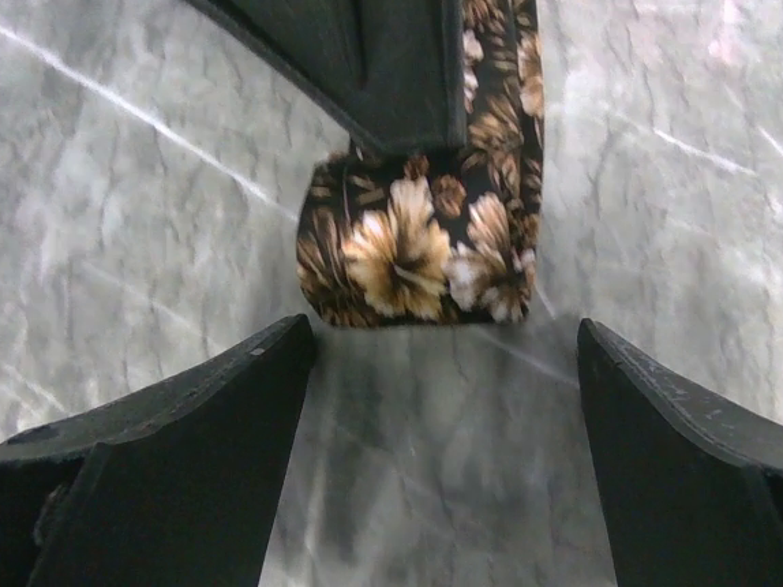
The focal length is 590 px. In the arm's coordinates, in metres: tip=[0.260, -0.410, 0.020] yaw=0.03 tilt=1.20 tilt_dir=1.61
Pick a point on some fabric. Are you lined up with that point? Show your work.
Fabric: at (422, 221)
Where the gripper would land if it went straight down: (442, 332)
Error right in the image ~ -0.003 m
Error up in the image ~ 0.014 m
Image right, in the arm's axes = (cos(yaw), sin(yaw)) = (cos(0.03), sin(0.03)) = (1.000, 0.030)
Image up, in the arm's axes = (-sin(yaw), cos(yaw)) = (-0.030, 1.000)
Move = error right * image right + error up * image up = -0.003 * (1.000, 0.030) + 0.014 * (-0.030, 1.000) = (-0.003, 0.014) m
Target = tip + move = (0.260, -0.410) + (-0.003, 0.014) = (0.257, -0.396) m
Distance to move = sqrt((-0.003)**2 + 0.014**2) = 0.014 m
Lined up (within 0.02 m)? 0.014 < 0.02, so yes
